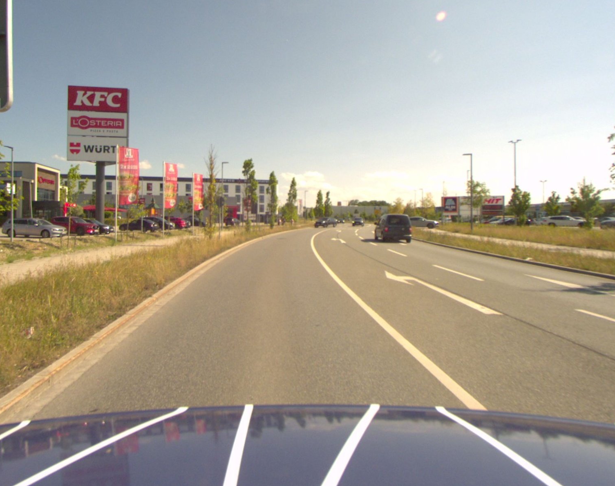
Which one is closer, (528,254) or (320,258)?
(320,258)

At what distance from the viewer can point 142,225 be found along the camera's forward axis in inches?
1465

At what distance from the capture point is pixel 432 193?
8479 centimetres

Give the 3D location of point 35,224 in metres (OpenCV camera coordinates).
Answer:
(-20.00, -1.27, 24.36)

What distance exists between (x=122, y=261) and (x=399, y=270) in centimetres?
874

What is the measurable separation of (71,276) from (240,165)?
21.8 m

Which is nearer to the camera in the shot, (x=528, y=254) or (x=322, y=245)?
(x=528, y=254)

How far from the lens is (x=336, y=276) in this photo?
1065 cm

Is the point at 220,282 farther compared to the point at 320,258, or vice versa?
the point at 320,258

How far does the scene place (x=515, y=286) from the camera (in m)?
10.2

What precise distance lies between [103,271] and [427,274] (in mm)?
9089

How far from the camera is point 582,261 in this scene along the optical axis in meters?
14.5

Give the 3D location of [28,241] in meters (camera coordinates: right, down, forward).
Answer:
(-18.33, -0.05, 21.76)

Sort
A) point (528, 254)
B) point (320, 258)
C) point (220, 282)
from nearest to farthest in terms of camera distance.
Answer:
point (220, 282) < point (320, 258) < point (528, 254)

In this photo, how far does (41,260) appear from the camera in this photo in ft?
37.7

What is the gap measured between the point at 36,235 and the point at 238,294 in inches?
969

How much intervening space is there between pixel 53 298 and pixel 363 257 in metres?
11.6

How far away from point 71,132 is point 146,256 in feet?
149

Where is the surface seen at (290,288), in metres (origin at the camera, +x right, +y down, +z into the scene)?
(-0.49, 1.05, 8.82)

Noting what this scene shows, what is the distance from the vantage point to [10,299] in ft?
19.4

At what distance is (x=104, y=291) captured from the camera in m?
6.64

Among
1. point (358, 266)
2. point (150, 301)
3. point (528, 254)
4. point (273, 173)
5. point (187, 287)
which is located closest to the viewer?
point (150, 301)

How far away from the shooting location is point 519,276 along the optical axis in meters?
12.0
